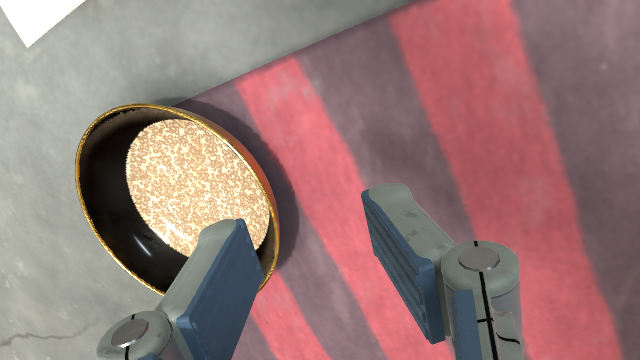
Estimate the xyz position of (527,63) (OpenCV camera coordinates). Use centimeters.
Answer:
(12.8, -7.2, 27.1)

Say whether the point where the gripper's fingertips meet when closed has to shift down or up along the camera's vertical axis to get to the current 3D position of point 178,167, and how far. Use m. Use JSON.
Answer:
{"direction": "up", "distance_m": 0.032}

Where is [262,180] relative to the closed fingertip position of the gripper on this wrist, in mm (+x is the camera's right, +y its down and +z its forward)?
(-40, -21, 200)

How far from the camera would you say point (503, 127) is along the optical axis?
0.958 feet

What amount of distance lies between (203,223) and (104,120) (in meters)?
0.125

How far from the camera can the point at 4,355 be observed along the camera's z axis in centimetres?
67.7

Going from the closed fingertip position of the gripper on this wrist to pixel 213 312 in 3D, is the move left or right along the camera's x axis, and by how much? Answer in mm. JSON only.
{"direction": "left", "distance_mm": 23}

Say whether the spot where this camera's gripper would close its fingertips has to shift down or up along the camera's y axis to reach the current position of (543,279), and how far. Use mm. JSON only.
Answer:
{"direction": "down", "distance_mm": 54}

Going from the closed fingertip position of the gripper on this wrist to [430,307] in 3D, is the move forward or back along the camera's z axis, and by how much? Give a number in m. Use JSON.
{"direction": "back", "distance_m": 0.030}

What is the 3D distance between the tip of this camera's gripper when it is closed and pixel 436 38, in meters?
0.206

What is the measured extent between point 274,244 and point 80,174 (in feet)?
0.586

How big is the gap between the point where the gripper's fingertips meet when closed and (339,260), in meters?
0.265

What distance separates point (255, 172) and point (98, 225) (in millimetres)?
186

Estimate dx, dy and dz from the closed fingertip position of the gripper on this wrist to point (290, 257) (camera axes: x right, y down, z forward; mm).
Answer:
(-24, 50, 276)

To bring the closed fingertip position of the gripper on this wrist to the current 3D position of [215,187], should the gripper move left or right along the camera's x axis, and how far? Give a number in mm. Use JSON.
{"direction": "left", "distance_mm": 90}

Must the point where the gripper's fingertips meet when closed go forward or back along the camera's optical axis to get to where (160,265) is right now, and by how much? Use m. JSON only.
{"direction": "forward", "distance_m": 0.300}

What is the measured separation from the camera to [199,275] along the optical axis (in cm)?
10.7

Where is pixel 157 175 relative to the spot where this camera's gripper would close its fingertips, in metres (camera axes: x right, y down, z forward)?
(-0.147, -0.025, 0.279)

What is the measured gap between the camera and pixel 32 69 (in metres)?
0.404

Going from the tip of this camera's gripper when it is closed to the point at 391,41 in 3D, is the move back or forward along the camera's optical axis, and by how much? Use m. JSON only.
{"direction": "forward", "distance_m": 0.165}
